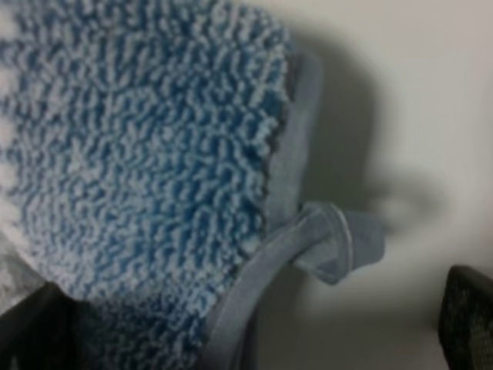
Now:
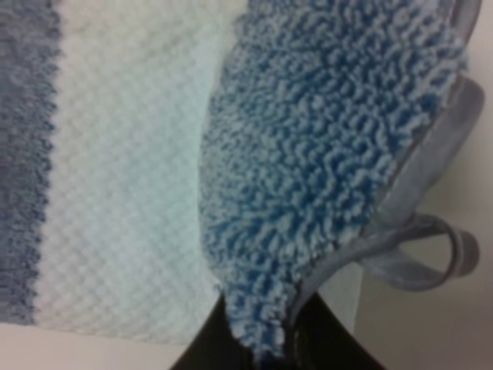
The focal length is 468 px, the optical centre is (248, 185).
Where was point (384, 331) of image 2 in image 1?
out of view
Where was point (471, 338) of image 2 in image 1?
out of view
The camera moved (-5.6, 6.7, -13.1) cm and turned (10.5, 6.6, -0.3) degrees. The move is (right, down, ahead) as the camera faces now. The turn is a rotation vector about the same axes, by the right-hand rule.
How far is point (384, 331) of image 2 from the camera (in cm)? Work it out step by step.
In image 1: out of view, so can't triangulate
Depth ≈ 26.0 cm
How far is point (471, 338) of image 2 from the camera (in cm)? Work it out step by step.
In image 1: out of view, so can't triangulate
Depth ≈ 26.4 cm
